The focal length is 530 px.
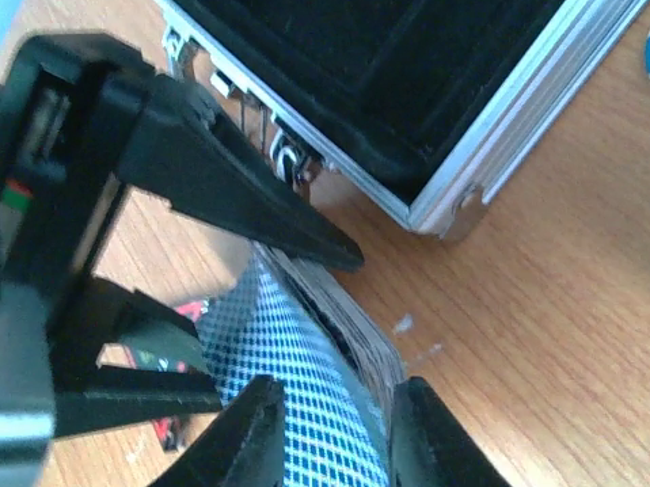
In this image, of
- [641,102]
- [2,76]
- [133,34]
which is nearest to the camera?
[641,102]

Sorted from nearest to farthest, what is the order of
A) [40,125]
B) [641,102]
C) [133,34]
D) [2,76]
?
[40,125] < [641,102] < [133,34] < [2,76]

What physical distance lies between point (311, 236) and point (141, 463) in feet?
0.521

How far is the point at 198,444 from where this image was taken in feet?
0.223

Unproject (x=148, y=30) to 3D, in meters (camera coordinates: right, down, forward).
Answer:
(-0.100, -0.120, 0.295)

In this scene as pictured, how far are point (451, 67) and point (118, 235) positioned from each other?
196 millimetres

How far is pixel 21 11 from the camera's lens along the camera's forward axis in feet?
1.367

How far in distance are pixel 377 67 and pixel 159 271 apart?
0.485 feet

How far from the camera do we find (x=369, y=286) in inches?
7.20

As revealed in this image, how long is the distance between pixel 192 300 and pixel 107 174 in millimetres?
126

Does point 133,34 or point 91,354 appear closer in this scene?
point 91,354

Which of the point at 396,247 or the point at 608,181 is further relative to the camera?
the point at 396,247

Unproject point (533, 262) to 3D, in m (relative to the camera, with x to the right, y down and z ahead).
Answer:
(0.060, 0.005, 0.150)

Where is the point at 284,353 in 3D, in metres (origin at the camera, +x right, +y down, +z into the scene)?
(-0.011, 0.029, 0.145)

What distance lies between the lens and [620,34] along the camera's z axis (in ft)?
0.458

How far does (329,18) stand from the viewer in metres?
0.203

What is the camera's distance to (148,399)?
153mm

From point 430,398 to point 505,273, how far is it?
0.082 m

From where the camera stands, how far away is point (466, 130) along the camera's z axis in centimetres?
13.5

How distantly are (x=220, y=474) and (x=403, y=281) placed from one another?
4.75 inches

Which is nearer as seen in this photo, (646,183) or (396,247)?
(646,183)

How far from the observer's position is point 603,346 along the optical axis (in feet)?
0.449

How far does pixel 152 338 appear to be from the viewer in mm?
190
